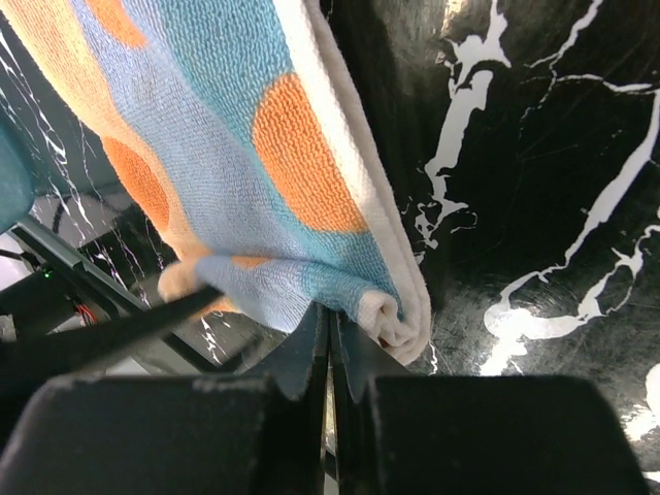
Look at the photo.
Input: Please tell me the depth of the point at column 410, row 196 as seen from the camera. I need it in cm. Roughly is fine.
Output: Roughly 11cm from the viewpoint.
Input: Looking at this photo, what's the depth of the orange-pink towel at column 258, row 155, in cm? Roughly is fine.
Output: Approximately 11cm.
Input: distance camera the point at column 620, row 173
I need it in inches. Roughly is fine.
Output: Close to 3in.
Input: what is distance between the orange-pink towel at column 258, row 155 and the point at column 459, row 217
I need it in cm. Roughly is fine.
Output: My estimate is 6cm.
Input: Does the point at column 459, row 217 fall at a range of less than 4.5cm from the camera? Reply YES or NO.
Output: NO.
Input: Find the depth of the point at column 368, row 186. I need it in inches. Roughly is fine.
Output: It's roughly 4in from the lens.
